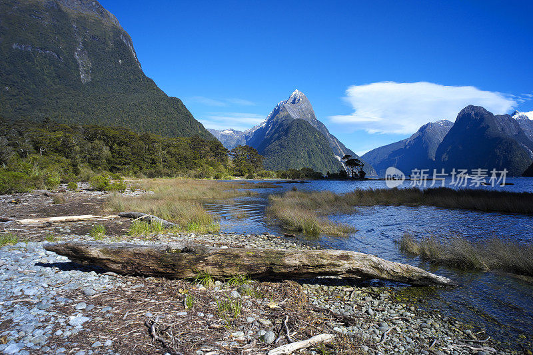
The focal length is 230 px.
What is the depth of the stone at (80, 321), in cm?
326.5
